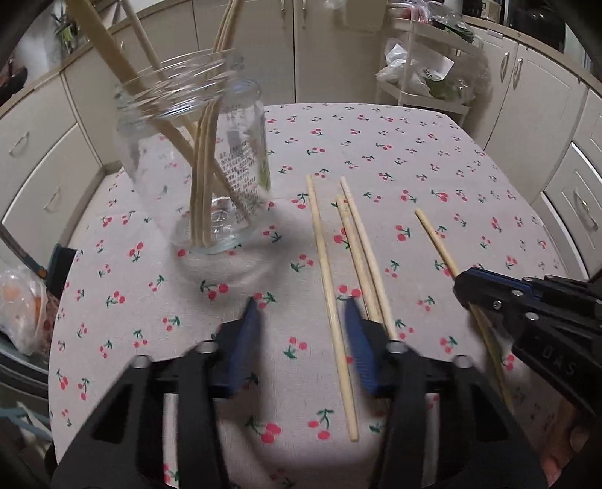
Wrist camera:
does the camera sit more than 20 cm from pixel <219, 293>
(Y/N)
N
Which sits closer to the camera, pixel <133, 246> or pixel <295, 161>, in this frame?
pixel <133, 246>
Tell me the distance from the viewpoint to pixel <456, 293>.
about 12.8 cm
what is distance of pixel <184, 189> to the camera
about 9.7 cm
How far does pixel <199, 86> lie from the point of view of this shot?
about 7.0 cm
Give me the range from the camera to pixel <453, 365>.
about 6.2 cm
